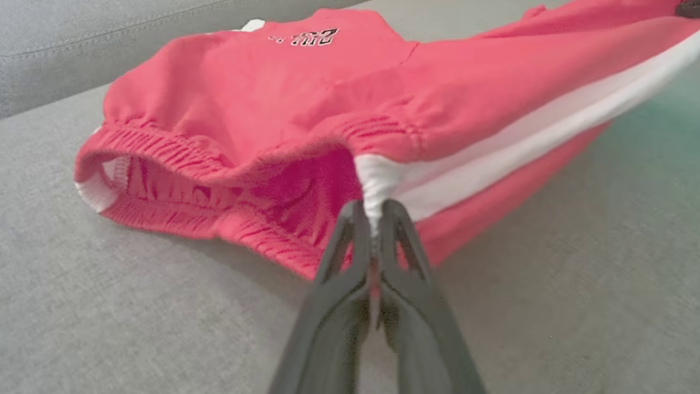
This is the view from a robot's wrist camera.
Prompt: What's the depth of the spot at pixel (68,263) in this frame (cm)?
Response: ~20.4 cm.

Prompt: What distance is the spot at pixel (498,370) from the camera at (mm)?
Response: ~176 mm.

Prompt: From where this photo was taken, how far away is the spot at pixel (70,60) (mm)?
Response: ~469 mm.

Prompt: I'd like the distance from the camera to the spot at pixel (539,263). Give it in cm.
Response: ~21.1 cm.

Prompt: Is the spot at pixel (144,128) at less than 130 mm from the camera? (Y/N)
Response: N.

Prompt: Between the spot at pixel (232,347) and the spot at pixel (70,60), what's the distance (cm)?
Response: ~43.3 cm.

